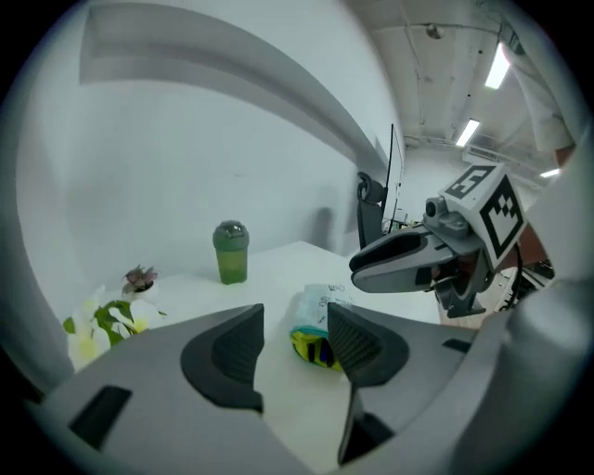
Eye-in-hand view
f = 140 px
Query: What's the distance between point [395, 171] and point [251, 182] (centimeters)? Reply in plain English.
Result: Looks like 155.4 cm.
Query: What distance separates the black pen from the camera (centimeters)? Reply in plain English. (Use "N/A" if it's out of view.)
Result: N/A
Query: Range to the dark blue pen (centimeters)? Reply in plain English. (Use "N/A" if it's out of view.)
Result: N/A
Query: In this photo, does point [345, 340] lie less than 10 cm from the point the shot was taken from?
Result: Yes.
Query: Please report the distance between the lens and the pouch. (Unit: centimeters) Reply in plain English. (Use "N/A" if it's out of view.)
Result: 22.0 cm from the camera.
